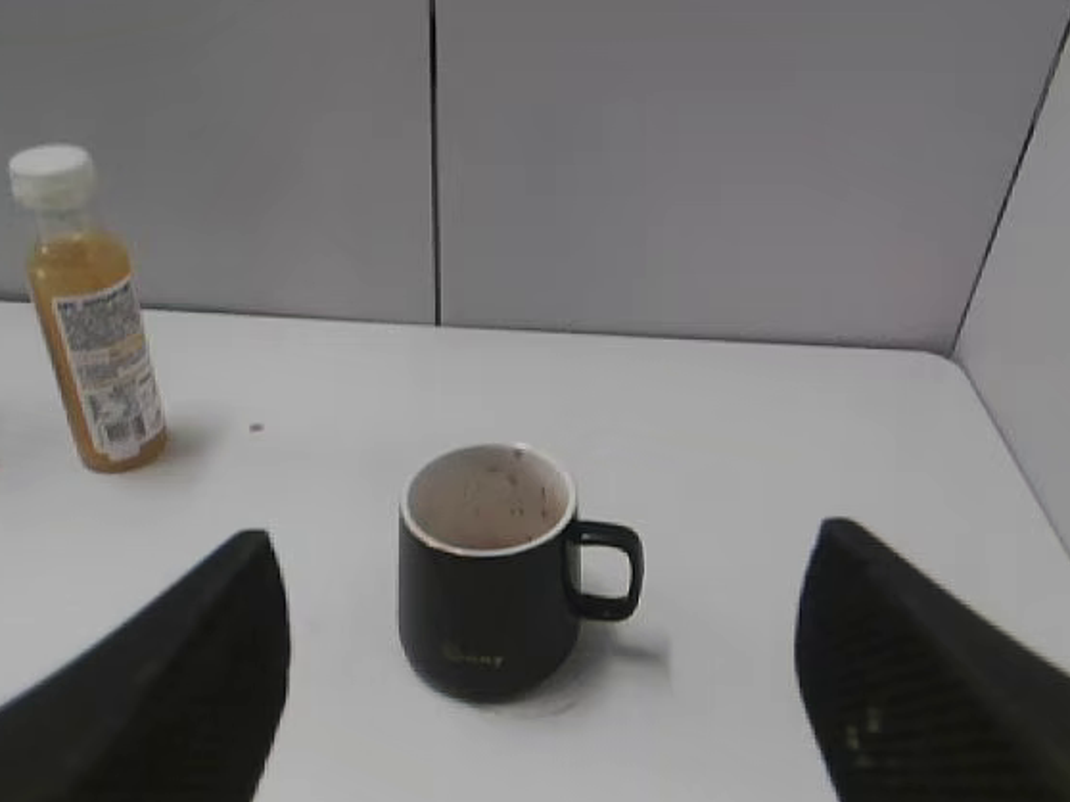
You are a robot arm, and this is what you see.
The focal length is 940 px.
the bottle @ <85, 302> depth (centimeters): 50
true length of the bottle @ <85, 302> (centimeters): 18
